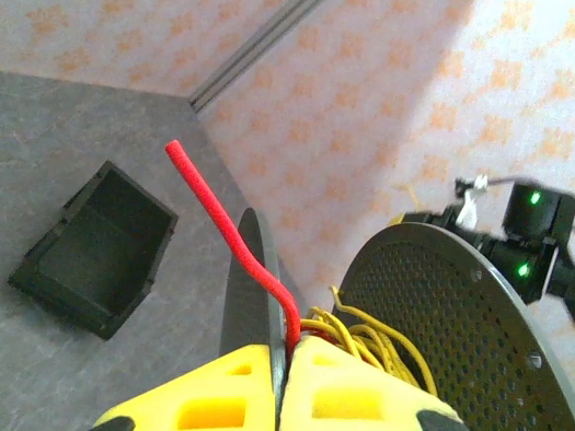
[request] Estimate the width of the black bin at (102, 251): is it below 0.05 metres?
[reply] no
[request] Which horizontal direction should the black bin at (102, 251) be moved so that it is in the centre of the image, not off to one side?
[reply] right
